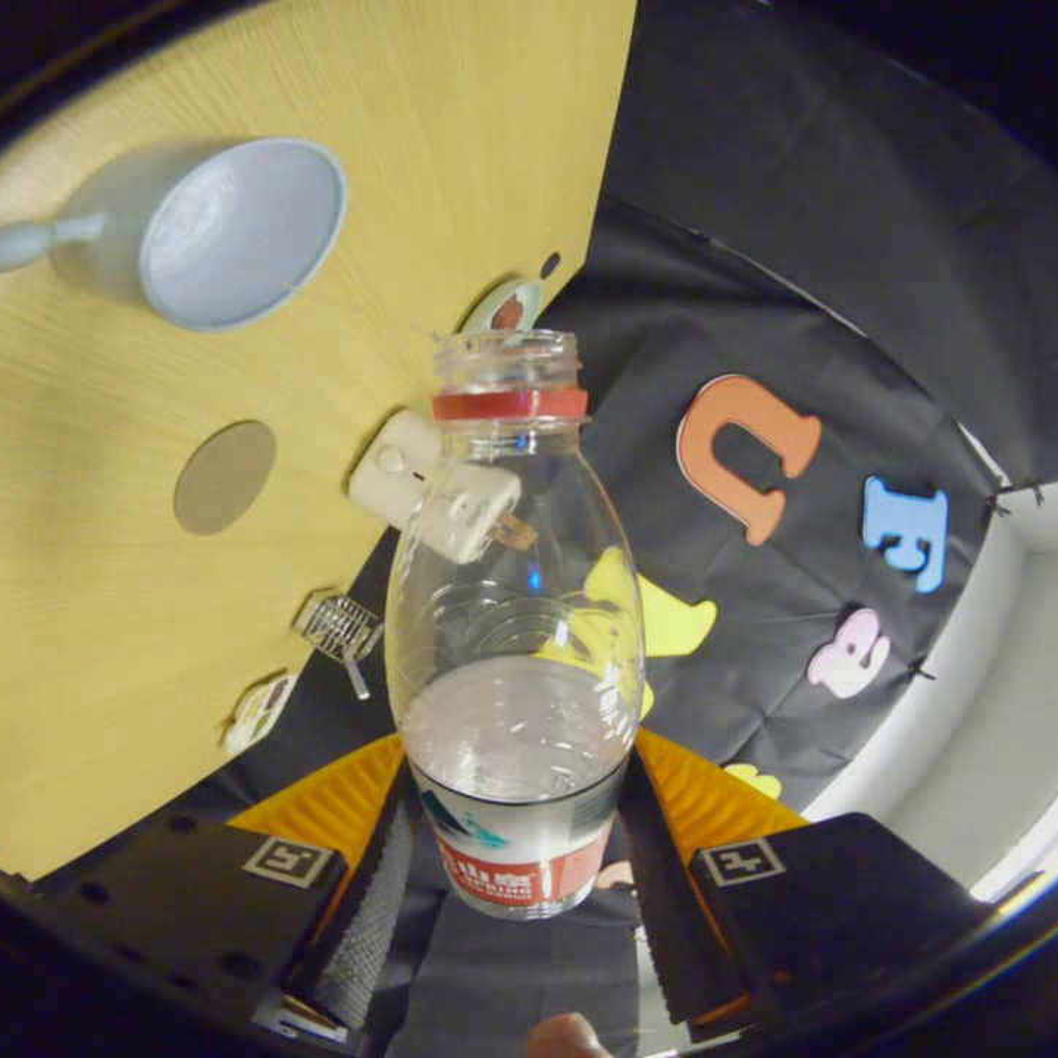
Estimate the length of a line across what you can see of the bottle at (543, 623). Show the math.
Physical size ≈ 5.8 cm
Edges: (383, 632), (643, 619)
Size in the image = sqrt((643 - 383)^2 + (632 - 619)^2) = 260 px
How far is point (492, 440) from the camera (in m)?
0.093
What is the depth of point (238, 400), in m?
0.287
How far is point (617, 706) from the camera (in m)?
0.101
